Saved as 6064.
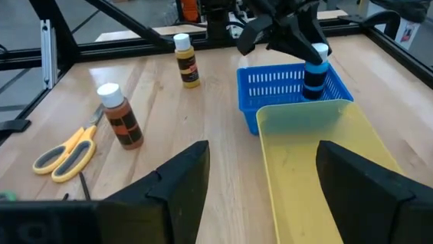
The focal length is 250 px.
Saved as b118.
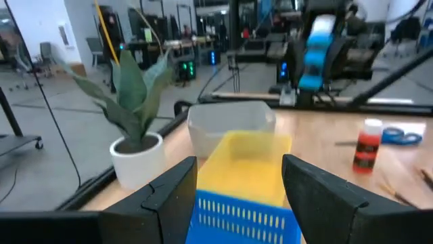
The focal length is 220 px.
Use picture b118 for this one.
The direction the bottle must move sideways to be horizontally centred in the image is left.
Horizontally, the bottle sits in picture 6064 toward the left.
